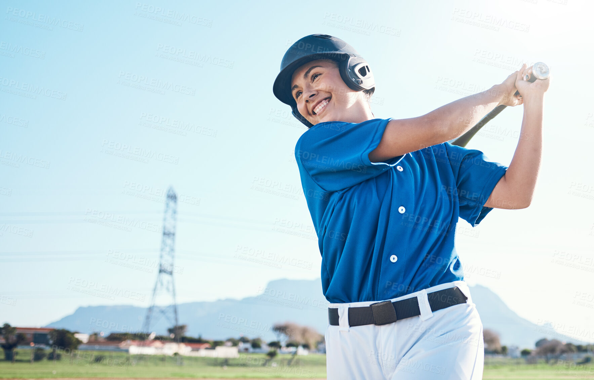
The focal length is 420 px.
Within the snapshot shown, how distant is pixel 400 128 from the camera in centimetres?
190

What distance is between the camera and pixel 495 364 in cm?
5988

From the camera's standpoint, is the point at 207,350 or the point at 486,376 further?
the point at 207,350

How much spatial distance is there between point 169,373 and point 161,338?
77.6 feet

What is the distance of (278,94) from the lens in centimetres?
300

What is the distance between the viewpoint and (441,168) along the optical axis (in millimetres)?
2375

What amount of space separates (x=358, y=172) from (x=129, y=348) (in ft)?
183

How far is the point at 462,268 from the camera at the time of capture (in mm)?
2062

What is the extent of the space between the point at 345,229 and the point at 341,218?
2.5 inches

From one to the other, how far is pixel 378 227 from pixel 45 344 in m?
48.2

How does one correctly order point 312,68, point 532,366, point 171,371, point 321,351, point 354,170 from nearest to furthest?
point 354,170
point 312,68
point 171,371
point 532,366
point 321,351

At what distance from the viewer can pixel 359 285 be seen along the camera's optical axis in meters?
2.01

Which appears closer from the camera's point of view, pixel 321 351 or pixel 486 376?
pixel 486 376

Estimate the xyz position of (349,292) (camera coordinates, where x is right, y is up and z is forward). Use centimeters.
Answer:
(26, -51, 206)

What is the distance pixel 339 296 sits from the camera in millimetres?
2070

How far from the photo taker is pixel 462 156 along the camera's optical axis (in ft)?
8.00

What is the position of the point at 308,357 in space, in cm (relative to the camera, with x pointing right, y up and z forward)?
(166, -2365, 5866)

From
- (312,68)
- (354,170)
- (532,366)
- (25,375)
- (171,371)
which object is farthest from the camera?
(532,366)

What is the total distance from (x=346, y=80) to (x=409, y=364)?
159 centimetres

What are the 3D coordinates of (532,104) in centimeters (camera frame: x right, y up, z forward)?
(120, 44, 212)

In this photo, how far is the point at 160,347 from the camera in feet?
173

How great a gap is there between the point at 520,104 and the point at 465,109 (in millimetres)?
785

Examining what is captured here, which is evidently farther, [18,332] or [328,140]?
[18,332]
